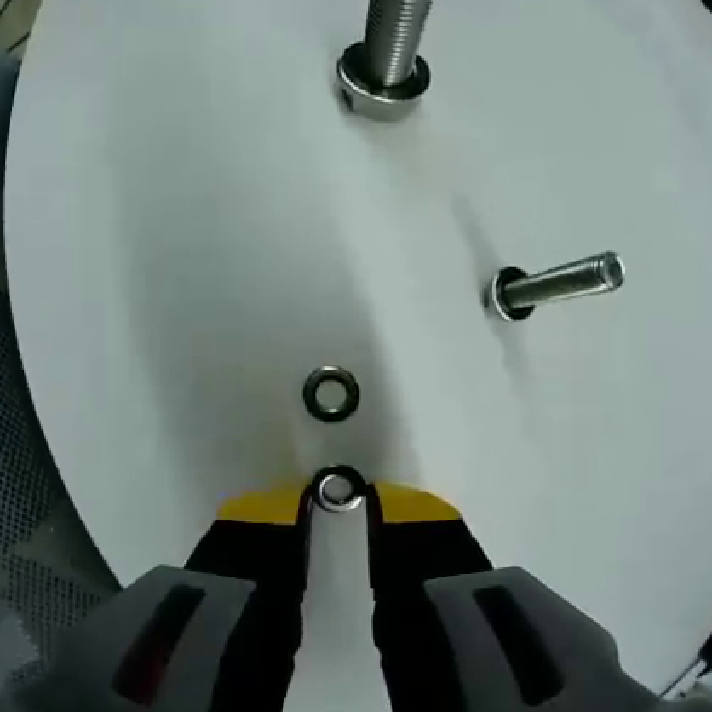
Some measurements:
Is the gripper opening of 2 inches too narrow to fit around the small steel washer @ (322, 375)? (Y/N) -> N
Relative to the small bolt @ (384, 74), is the small steel washer up or down in the image? -> down
